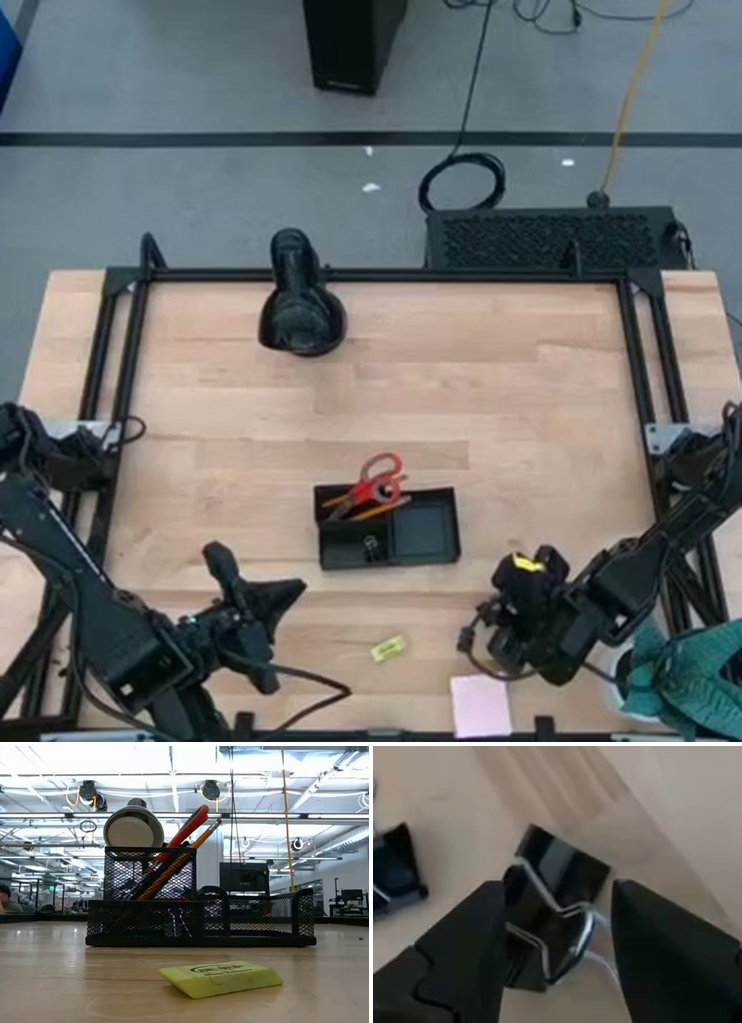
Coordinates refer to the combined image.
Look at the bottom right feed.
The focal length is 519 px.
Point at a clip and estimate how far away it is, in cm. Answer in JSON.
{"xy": [549, 911], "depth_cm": 11.8}
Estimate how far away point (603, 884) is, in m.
0.120
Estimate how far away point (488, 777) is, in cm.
13.3
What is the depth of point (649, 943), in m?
0.080
